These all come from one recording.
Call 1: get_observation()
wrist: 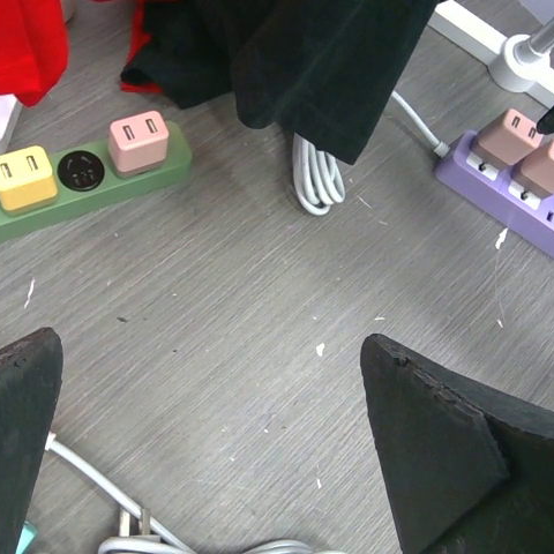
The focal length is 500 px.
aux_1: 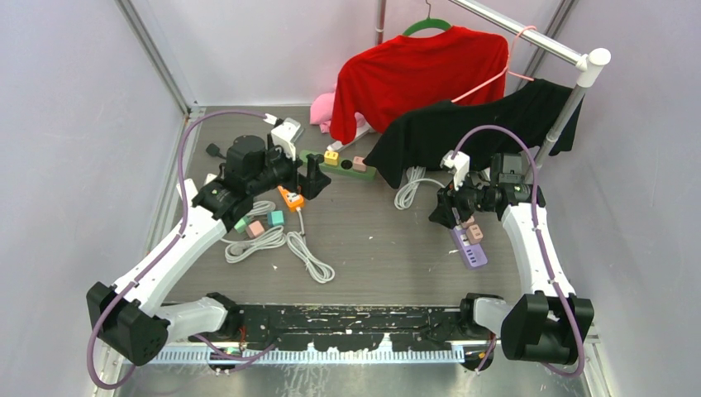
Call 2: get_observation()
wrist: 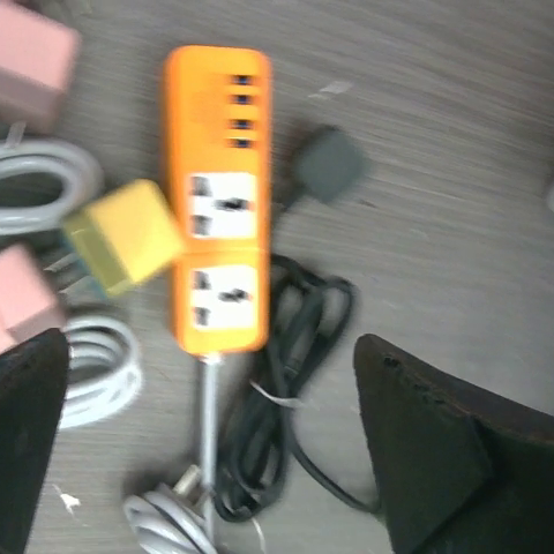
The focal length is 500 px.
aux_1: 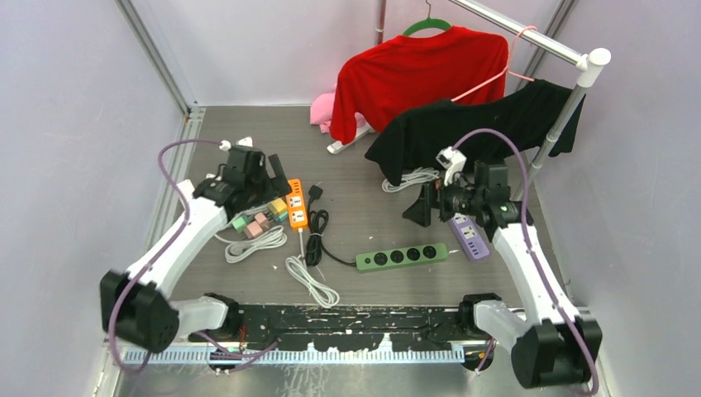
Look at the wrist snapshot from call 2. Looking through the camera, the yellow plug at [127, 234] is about 0.23 m away.
